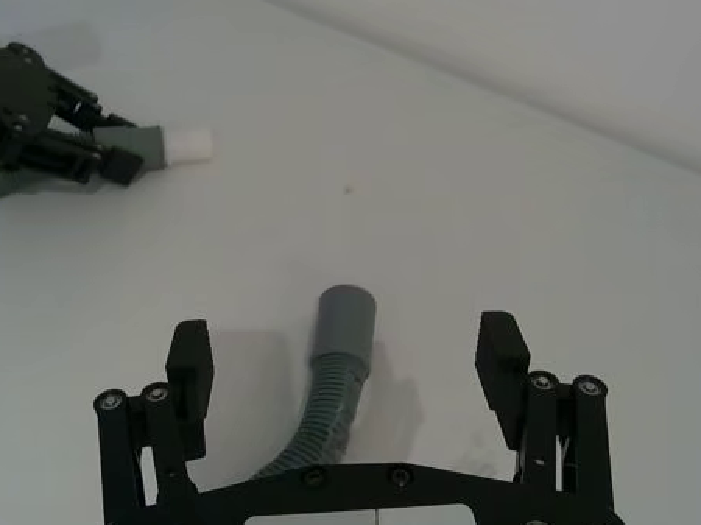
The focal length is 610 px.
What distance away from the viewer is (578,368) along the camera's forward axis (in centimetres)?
32.1

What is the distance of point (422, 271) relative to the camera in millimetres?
346

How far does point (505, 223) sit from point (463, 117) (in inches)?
3.81

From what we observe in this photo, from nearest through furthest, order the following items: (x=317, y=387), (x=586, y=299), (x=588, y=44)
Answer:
(x=317, y=387)
(x=586, y=299)
(x=588, y=44)

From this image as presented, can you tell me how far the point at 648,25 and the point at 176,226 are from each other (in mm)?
318

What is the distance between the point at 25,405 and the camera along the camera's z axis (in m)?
0.266

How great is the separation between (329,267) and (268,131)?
11.4 centimetres

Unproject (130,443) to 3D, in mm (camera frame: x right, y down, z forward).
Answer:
(-51, 42, 138)

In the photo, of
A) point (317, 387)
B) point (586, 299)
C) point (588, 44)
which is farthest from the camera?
point (588, 44)

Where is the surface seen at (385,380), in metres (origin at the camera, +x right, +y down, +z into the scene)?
(0.017, 0.058, 0.301)

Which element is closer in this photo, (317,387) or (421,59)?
(317,387)

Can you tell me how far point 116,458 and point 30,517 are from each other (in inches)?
5.59

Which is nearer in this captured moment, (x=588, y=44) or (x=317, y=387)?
(x=317, y=387)

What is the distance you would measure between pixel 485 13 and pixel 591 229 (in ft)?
0.561

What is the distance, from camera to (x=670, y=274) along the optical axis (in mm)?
368

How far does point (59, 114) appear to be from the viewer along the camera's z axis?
1.107 ft

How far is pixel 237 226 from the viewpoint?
1.137 ft

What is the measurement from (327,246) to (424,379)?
93mm

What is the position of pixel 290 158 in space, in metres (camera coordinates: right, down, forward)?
(-0.038, -0.066, 0.385)

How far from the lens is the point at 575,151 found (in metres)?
0.425

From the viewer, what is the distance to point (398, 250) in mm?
353

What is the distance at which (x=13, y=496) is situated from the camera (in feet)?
0.795
